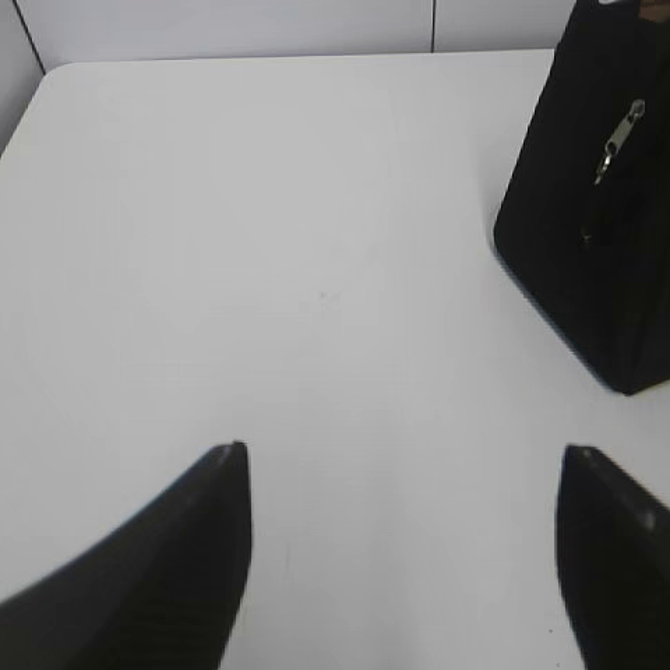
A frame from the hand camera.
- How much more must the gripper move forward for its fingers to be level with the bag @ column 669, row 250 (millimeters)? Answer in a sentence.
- The approach-axis offset between the TCP and the bag @ column 669, row 250 is 228 mm.
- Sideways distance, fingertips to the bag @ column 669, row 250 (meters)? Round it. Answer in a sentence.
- The lateral offset of the bag @ column 669, row 250 from the gripper fingertips is 0.13 m to the right.
